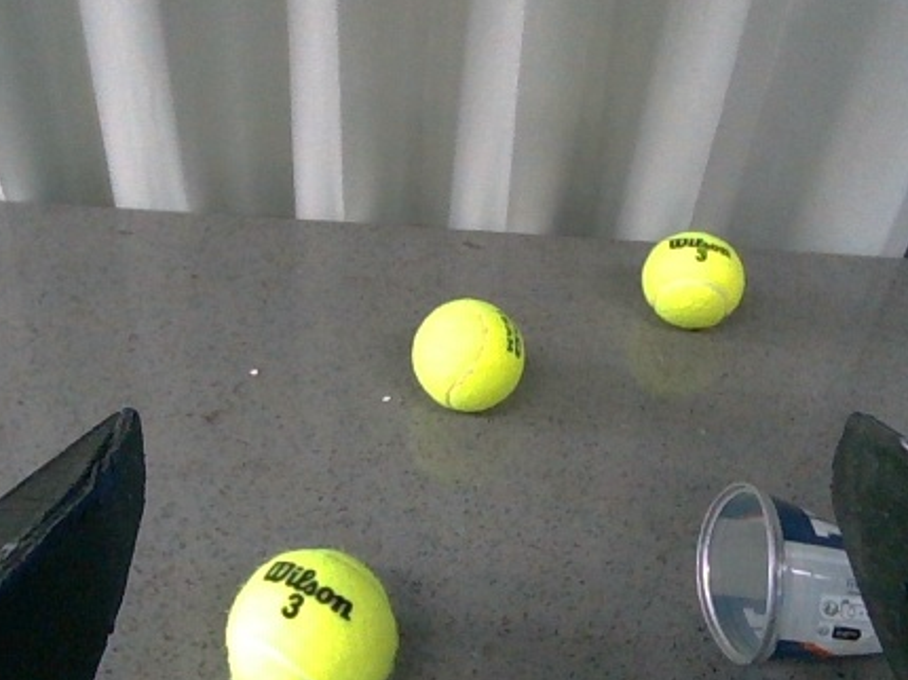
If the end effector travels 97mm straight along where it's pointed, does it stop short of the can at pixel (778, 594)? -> yes
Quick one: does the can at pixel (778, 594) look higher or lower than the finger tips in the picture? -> lower
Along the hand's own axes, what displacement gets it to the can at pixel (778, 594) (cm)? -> 13.7cm to the right, 20.3cm down, 14.1cm forward
